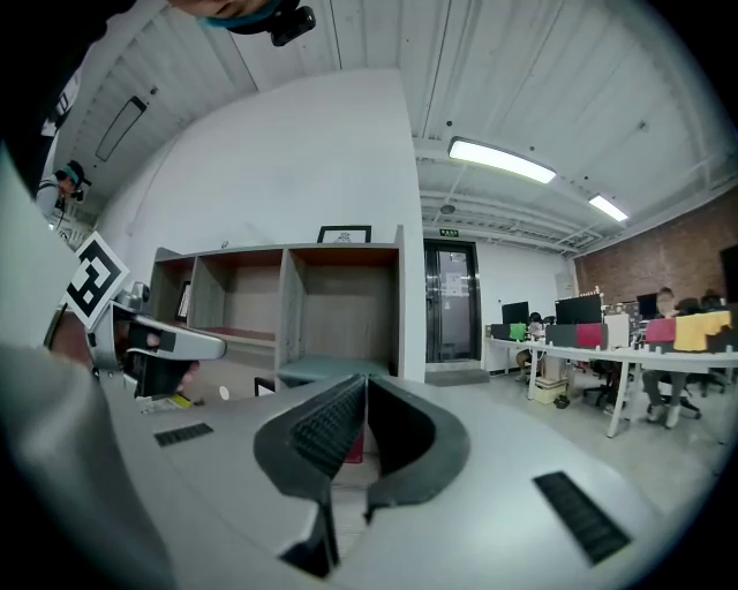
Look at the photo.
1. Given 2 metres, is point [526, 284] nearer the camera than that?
No
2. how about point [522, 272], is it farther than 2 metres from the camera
Yes
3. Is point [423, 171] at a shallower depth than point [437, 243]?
Yes
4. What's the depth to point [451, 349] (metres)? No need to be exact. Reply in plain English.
Along the camera's viewing axis, point [451, 349] is 3.0 metres out.
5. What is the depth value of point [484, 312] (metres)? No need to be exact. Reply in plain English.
The range from the camera to point [484, 312] is 2.9 metres.
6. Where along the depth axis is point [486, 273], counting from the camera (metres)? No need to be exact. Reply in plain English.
The picture puts point [486, 273] at a depth of 3.0 metres.
